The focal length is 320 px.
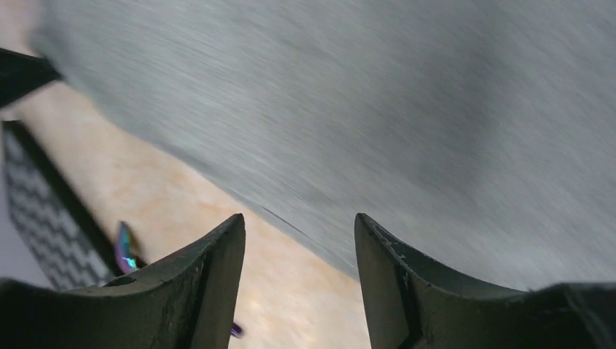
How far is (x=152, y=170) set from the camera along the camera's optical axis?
0.306 meters

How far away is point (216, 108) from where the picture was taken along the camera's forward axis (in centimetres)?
22.3

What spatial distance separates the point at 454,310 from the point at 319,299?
0.660 ft

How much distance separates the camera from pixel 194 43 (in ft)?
0.702

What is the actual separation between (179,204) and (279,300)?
0.131 meters

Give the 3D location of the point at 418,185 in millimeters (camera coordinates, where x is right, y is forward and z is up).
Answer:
(57, 163, -5)

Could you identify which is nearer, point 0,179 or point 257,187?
point 257,187

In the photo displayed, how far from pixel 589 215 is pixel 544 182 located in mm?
21

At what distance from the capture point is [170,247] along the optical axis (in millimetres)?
341

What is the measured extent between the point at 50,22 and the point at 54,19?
11 millimetres

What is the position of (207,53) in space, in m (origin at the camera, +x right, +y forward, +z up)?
(-0.068, 0.210, 0.083)

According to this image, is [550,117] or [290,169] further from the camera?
[290,169]

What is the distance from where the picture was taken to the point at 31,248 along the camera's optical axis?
610 millimetres

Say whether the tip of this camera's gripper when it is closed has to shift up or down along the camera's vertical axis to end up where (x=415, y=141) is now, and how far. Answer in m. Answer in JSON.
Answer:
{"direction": "up", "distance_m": 0.038}

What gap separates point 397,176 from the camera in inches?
6.57

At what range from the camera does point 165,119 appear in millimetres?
261

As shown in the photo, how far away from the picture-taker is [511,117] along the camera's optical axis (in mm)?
131

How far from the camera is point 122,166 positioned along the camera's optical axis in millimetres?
337

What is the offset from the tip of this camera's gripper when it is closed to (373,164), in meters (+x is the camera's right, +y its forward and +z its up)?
(0.040, 0.023, 0.027)

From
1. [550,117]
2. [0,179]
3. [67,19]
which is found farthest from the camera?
[0,179]

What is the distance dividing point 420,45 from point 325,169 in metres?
0.085

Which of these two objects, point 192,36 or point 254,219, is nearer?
point 192,36

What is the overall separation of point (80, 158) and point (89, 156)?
3.0cm

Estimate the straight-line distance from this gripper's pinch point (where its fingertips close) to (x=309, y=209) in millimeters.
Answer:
60

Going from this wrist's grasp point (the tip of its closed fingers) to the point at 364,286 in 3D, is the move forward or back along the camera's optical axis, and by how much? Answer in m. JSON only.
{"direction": "back", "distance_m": 0.025}

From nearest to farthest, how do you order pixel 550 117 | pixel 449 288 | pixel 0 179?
pixel 449 288 → pixel 550 117 → pixel 0 179

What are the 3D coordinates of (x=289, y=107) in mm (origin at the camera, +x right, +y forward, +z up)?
(-11, 189, 42)
